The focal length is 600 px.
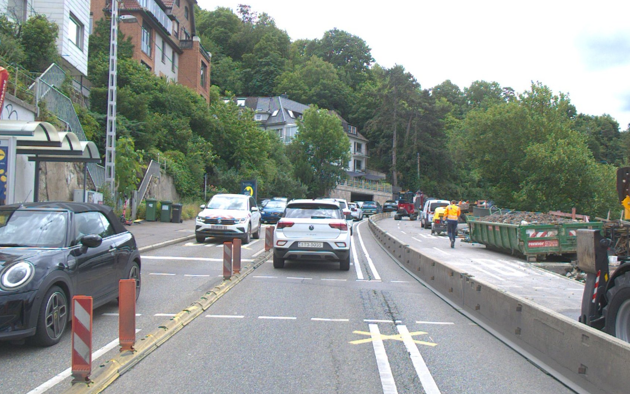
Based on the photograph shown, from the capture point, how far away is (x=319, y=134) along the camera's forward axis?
73466mm

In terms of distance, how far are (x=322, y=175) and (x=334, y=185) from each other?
3944mm

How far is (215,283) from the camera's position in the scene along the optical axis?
36.1 feet

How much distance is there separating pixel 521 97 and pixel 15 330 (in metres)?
39.1

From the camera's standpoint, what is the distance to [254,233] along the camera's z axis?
21.8 metres

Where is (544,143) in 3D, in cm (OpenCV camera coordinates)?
(1503, -332, 3893)

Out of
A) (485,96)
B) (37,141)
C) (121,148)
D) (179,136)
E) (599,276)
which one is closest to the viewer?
(599,276)

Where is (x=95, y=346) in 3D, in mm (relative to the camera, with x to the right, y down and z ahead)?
(-1722, 1117, 4699)

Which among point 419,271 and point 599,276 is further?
point 419,271

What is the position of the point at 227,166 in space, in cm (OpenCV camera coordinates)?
(-752, -251, 5162)

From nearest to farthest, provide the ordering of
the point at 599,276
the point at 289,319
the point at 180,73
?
the point at 599,276, the point at 289,319, the point at 180,73

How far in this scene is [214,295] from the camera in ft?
30.0

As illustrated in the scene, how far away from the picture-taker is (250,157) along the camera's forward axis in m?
50.2

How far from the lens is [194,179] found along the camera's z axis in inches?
1634

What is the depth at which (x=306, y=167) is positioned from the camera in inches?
2687

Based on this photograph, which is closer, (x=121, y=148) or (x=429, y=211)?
(x=121, y=148)

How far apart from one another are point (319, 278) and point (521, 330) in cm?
628

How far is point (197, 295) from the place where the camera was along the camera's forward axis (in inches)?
377

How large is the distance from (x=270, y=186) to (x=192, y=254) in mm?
37355

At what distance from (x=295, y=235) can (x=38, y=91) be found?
46.1 ft

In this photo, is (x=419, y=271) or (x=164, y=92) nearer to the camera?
(x=419, y=271)

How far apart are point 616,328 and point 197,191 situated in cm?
3717

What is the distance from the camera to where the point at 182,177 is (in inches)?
1559
